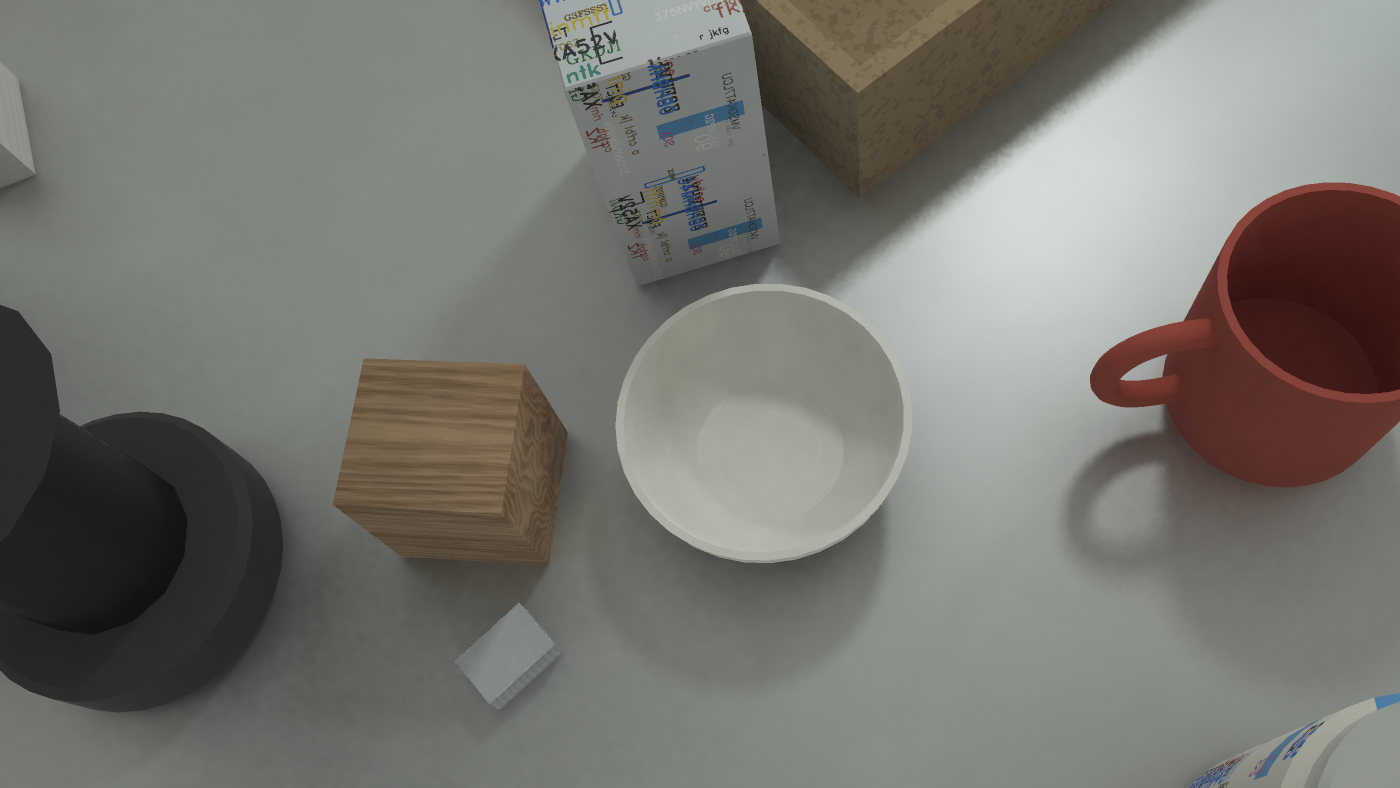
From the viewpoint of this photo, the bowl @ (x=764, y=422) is 495 mm away.
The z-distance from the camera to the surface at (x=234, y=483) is 481 mm.
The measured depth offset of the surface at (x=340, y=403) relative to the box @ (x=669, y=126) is 92 mm.
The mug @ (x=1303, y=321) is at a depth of 483 mm.
